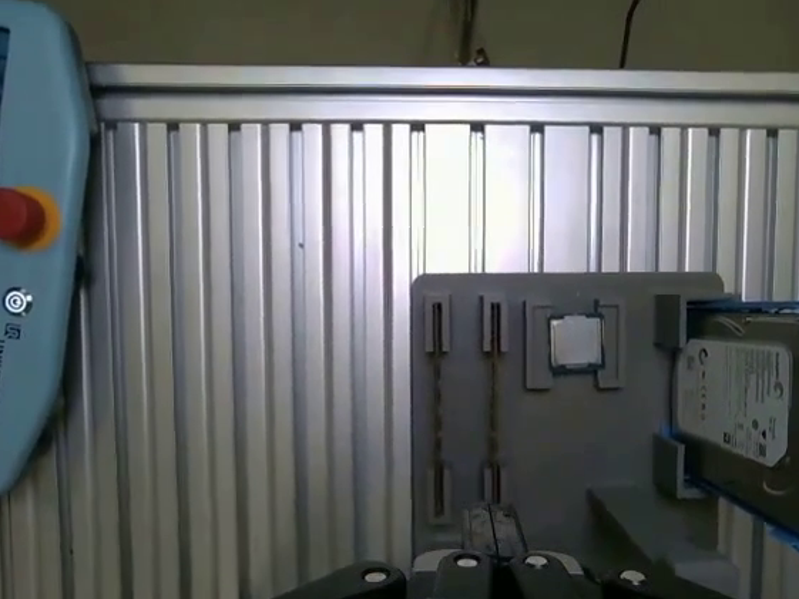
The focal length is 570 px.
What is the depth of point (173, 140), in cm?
36.5
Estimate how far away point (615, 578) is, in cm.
10.6
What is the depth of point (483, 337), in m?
0.359
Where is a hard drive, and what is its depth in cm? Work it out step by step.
Pixel: (771, 431)
Edge pixels: (773, 524), (777, 315)
Apparent size = √((777 − 773)² + (524 − 315)²) = 209 px
True size ≈ 10.1 cm
Depth = focal length × true size / apparent size = 570 × 10.1 / 209 = 27.5 cm
